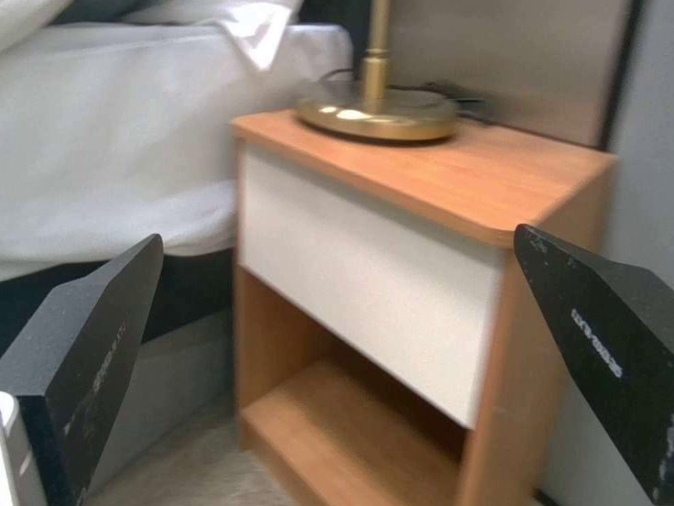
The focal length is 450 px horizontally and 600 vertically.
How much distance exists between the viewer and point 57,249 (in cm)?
49.8

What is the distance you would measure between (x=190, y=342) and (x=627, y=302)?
79.0 centimetres

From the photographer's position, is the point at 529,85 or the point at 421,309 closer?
the point at 421,309

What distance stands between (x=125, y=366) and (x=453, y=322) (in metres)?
0.367

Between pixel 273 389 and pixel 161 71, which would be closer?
pixel 161 71

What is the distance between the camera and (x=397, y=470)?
74.8 cm

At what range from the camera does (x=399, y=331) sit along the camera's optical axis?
472 mm

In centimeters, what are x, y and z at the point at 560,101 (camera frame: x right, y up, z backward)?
(29.1, 14.9, -59.7)

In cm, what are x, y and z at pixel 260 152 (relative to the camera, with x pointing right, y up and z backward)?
(-9.6, 9.4, -54.6)

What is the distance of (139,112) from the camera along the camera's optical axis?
1.699 ft

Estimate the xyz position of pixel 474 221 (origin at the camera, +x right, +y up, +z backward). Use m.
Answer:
(0.115, 0.020, -0.383)

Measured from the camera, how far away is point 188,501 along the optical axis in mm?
711

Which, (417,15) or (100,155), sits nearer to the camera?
(100,155)

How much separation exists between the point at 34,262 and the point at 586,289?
55.7 centimetres

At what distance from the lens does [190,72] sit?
541 millimetres

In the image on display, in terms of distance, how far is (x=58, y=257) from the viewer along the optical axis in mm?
501

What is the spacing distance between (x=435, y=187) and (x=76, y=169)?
39.6 cm

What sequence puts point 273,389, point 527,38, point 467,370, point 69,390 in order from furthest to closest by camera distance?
point 273,389, point 527,38, point 467,370, point 69,390

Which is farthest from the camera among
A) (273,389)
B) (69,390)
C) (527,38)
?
(273,389)

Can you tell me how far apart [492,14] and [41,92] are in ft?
1.860

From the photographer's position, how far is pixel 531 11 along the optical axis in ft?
1.944

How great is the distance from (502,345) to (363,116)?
0.242 meters

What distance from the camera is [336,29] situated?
2.169 feet
